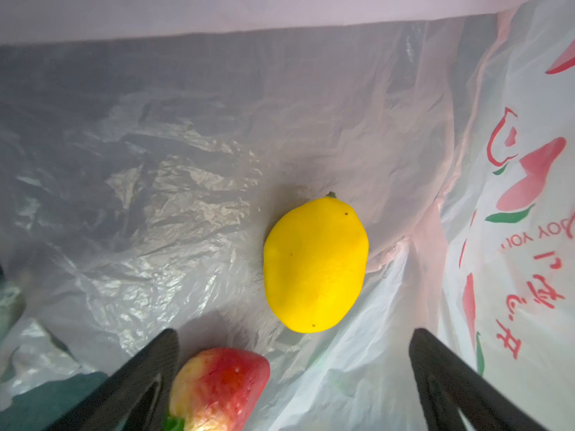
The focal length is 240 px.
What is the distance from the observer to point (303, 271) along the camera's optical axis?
133 mm

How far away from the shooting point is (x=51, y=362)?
0.369ft

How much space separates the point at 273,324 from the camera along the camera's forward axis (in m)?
0.20

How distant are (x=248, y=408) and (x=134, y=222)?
12.0 centimetres

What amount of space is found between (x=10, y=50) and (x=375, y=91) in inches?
6.87

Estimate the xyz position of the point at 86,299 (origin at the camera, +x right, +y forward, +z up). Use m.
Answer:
(-0.089, 0.110, -0.035)

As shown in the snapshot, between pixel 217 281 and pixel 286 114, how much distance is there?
101 millimetres

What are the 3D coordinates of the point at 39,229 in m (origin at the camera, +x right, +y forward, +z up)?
(-0.091, 0.091, -0.005)

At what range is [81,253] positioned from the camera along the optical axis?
0.10m

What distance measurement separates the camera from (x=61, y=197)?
3.63 inches

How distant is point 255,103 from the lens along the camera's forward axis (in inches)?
4.73

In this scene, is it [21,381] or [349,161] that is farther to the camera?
[349,161]

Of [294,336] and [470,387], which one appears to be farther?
[294,336]

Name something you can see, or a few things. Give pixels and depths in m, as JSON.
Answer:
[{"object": "lemon", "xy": [316, 263], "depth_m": 0.133}, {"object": "red fruit", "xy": [217, 387], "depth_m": 0.136}]

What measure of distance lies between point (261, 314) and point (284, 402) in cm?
9.0

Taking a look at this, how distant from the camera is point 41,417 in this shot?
0.392ft

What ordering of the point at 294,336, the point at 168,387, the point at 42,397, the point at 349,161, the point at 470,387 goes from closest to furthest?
the point at 470,387 < the point at 168,387 < the point at 42,397 < the point at 349,161 < the point at 294,336

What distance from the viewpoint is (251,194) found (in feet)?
0.46
